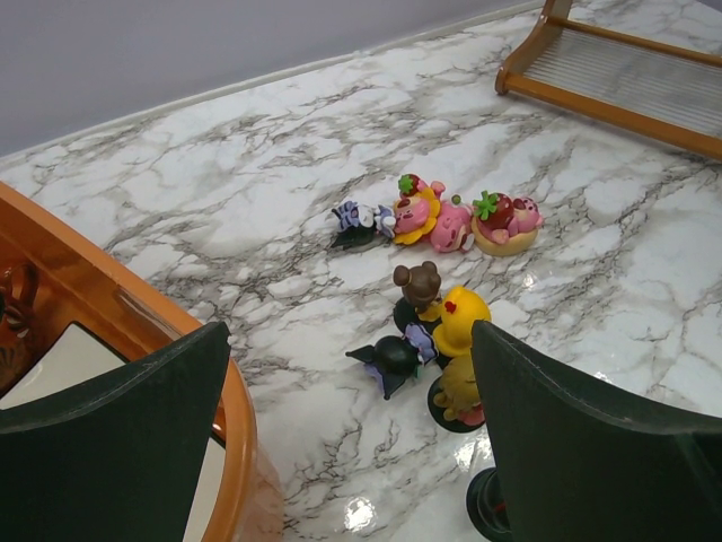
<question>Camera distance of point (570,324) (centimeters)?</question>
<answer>36.6 centimeters</answer>
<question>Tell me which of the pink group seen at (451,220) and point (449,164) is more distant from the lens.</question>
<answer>point (449,164)</answer>
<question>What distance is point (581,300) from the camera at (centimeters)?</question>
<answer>37.8 centimeters</answer>
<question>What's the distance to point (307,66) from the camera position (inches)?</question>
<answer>24.5 inches</answer>
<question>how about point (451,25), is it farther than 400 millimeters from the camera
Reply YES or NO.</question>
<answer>YES</answer>
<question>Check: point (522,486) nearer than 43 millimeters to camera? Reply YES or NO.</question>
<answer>NO</answer>
